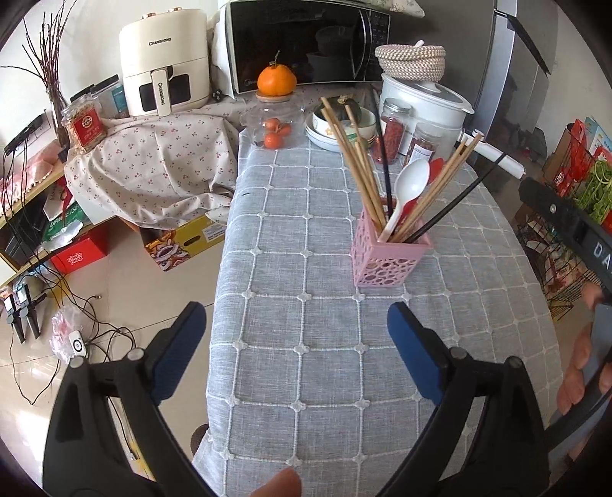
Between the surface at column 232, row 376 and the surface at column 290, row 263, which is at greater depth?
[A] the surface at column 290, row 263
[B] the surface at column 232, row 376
A
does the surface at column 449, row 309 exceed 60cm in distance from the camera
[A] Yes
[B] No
B
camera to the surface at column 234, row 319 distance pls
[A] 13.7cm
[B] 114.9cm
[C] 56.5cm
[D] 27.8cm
D
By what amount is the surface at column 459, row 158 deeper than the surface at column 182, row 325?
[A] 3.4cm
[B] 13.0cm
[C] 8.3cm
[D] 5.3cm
B
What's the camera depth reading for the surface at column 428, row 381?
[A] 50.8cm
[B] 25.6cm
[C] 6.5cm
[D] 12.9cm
C
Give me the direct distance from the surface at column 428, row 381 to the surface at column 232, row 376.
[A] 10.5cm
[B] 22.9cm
B
